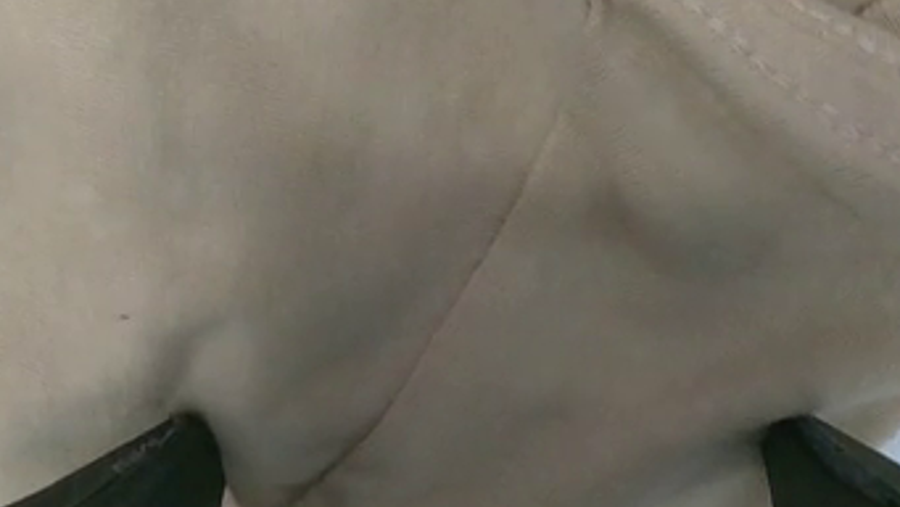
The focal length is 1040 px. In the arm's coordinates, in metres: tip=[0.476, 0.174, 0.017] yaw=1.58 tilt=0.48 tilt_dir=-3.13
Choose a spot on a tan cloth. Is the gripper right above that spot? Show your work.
Tan cloth: pixel (502, 83)
Going straight down, the gripper lands at: (486, 434)
Error right in the image: about 0.002 m
Error up in the image: about 0.050 m
Image right, in the arm's axes = (cos(yaw), sin(yaw)) = (cos(1.58), sin(1.58)) = (-0.009, 1.000)
Image up, in the arm's axes = (-sin(yaw), cos(yaw)) = (-1.000, -0.009)
Move = error right * image right + error up * image up = 0.002 * (-0.009, 1.000) + 0.050 * (-1.000, -0.009) = (-0.050, 0.002) m
Target = tip + move = (0.476, 0.174) + (-0.050, 0.002) = (0.426, 0.176) m
Distance to move = sqrt((-0.050)^2 + 0.002^2) = 0.050 m
Lined up (within 0.02 m)? 0.050 >= 0.02, so no
